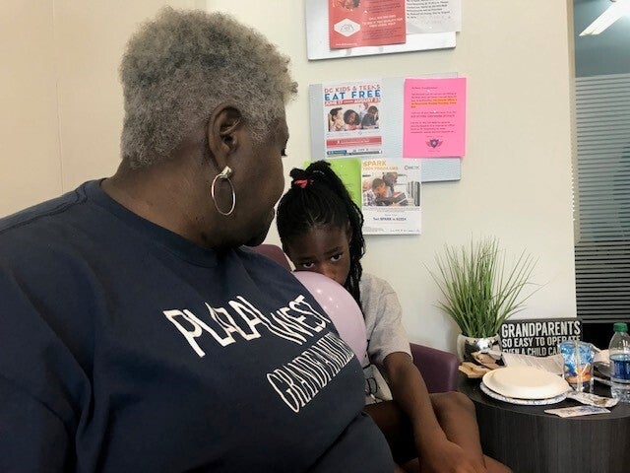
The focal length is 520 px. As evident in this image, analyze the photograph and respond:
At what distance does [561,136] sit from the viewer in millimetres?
1953

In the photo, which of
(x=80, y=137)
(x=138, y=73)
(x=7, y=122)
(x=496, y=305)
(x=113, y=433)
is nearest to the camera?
(x=113, y=433)

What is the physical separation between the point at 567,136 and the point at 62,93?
171 centimetres

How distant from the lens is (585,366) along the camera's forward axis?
5.14ft

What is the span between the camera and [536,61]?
1.95 metres

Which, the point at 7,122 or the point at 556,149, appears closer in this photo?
the point at 7,122

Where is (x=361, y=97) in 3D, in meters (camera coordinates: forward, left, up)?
(2.02, -0.18, 0.54)

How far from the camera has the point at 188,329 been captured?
0.62m

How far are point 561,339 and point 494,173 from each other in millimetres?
655

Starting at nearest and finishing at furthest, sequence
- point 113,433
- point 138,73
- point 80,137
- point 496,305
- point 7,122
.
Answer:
point 113,433
point 138,73
point 7,122
point 80,137
point 496,305

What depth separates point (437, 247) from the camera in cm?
203

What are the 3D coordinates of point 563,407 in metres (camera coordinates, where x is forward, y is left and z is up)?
(1.45, -0.70, -0.48)

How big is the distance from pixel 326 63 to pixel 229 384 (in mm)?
1678

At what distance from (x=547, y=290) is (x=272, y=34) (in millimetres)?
1476

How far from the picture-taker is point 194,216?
72 cm

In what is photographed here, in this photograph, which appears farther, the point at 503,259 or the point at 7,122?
the point at 503,259

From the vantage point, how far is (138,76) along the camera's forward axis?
732mm

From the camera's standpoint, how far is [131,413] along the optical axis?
21.3 inches

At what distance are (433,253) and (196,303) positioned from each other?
4.92 ft

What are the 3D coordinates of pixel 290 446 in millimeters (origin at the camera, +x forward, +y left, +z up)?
(653, 30, -265)

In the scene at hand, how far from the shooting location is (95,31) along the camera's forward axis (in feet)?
4.59

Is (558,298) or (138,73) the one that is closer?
(138,73)

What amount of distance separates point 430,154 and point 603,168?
0.79m
